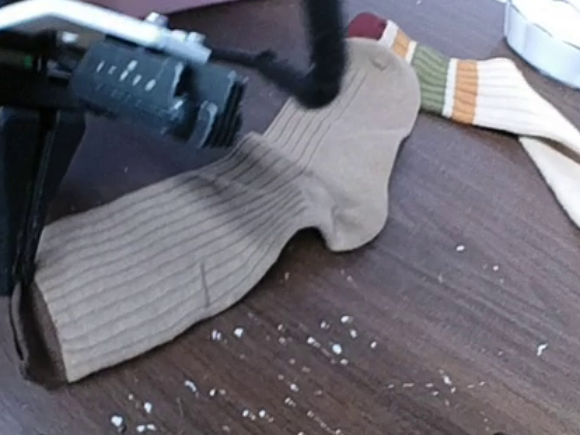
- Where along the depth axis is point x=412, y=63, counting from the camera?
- Close to 34 cm.
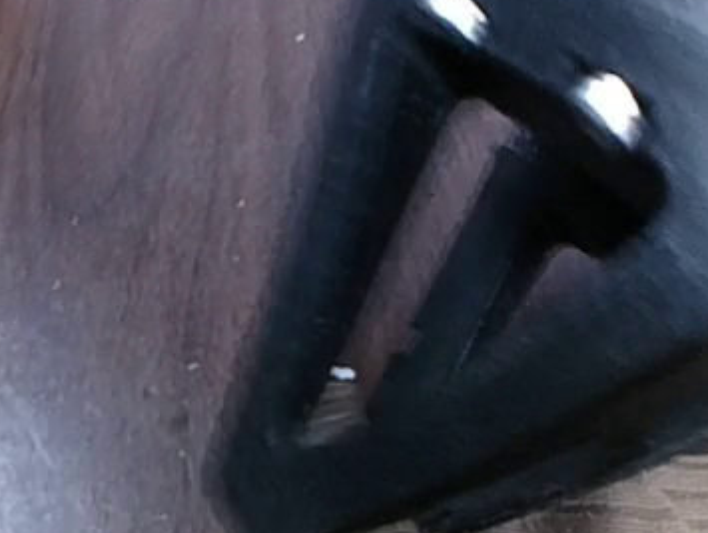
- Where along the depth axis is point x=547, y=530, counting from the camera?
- Close to 11 cm.
